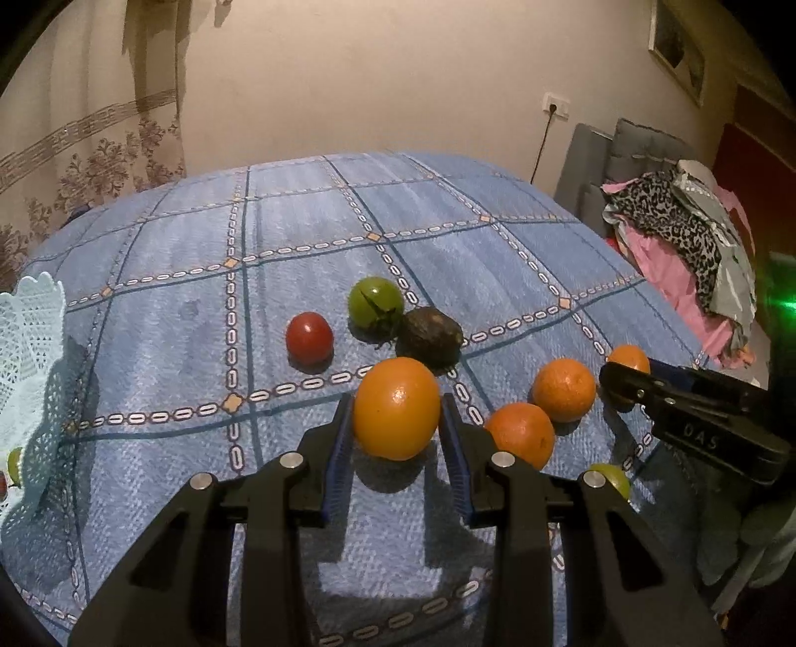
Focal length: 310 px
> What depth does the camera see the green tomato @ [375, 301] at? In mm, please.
~175 mm
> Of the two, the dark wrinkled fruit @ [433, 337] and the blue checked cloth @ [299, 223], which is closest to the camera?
the dark wrinkled fruit
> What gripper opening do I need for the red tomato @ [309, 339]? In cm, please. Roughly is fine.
~3 cm
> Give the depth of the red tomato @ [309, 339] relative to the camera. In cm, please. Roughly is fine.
~16 cm
